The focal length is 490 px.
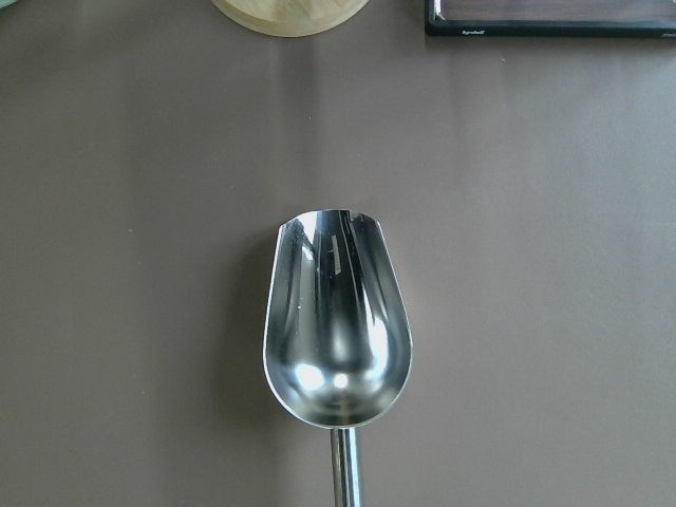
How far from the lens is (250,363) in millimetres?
359

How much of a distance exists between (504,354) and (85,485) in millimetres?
323

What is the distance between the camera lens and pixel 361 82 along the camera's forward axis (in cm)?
35.8

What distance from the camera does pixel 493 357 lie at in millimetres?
359

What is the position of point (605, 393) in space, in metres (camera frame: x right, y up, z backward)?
(0.196, -0.104, -0.359)

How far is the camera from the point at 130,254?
35.8 centimetres

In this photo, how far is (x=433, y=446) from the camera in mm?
359

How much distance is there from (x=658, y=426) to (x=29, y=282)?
0.476 metres

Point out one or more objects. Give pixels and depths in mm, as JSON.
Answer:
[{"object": "shiny steel scoop", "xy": [338, 329], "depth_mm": 323}]

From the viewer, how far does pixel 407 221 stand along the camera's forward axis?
14.11 inches

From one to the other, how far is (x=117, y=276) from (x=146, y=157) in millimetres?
89

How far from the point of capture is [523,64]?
358 millimetres

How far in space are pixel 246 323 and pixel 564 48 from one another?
0.309 meters

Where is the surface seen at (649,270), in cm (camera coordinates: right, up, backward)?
(22.8, -1.4, -35.9)

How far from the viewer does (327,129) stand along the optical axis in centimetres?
35.8
